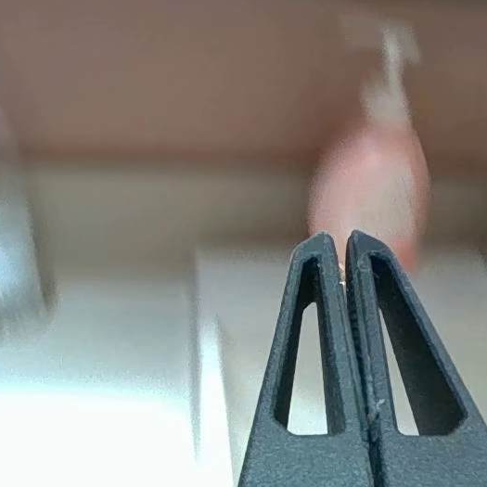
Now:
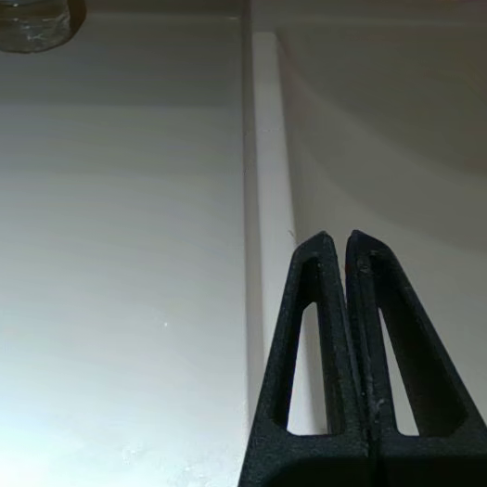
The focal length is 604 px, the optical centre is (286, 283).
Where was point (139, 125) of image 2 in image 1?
[103, 408]
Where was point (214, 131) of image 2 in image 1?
[169, 411]
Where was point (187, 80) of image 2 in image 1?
[145, 358]
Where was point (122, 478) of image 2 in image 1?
out of view
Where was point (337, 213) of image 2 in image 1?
hidden
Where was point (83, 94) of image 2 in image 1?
[53, 377]
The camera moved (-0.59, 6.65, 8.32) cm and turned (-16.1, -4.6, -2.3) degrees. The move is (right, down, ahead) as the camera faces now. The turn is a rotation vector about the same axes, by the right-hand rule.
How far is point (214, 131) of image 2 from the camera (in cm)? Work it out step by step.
Match in image 1: (169, 411)
Lens distortion: small
Without the rotation = (169, 411) rotated by (16.1, 4.6, 2.3) degrees = (219, 235)
Disparity in y = 235 - 131 = 104 px
Pixels from centre = 235 - 283 = -48 px
Depth = (focal length · move down - pixels from centre · move ahead) / disparity = (604 · 6.65 - (-48) · 8.32) / 104 = (4016.6 - (-399.36)) / 104 = 4415.96 / 104 = 42.5 cm
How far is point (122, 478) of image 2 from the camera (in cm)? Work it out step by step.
Match in image 1: out of view, so can't triangulate
Depth by eye ≈ 25.5 cm
